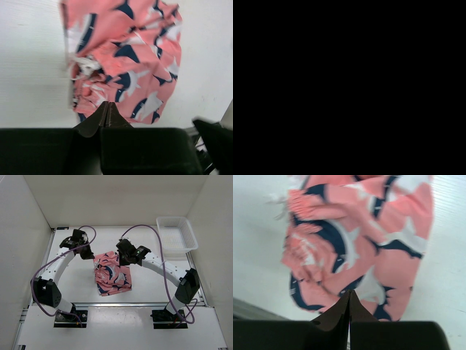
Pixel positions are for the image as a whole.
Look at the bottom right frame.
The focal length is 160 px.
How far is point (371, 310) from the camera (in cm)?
29.8
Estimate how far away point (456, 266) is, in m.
0.273
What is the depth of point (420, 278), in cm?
29.1
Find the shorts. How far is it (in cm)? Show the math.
Position in the image: (361, 244)
Edges: (283, 248), (426, 248)
Apparent size = 426 - 283 = 143 px
Real size: about 27.1 cm
Depth = focal length * real size / apparent size = 160 * 27.1 / 143 = 30.3 cm
